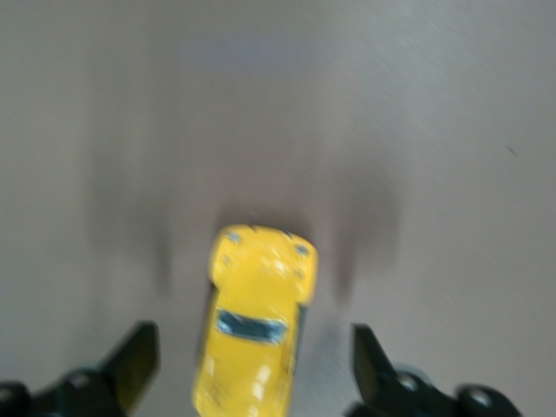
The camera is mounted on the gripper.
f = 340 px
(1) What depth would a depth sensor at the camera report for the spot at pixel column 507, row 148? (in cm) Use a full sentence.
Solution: The spot at pixel column 507, row 148 sits 15.5 centimeters from the camera.
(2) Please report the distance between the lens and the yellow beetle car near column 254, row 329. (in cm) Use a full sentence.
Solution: The range from the camera to the yellow beetle car near column 254, row 329 is 14.3 centimeters.
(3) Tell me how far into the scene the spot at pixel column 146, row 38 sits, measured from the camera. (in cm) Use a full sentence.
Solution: The distance from the camera to the spot at pixel column 146, row 38 is 15.7 centimeters.
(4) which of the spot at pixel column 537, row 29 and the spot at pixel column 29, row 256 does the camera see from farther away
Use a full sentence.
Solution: Seen from the camera, of the spot at pixel column 537, row 29 and the spot at pixel column 29, row 256 the further one is the spot at pixel column 29, row 256.
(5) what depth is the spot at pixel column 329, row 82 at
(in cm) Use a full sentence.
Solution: In this image, the depth of the spot at pixel column 329, row 82 is roughly 15.5 centimeters.
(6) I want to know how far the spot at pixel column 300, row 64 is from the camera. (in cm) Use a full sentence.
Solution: The spot at pixel column 300, row 64 sits 15.5 centimeters from the camera.
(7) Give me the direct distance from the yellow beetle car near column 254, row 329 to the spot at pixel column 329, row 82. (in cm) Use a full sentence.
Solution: The actual distance between the yellow beetle car near column 254, row 329 and the spot at pixel column 329, row 82 is close to 11.6 centimeters.
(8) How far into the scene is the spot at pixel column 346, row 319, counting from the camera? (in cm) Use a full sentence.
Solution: The range from the camera to the spot at pixel column 346, row 319 is 17.1 centimeters.
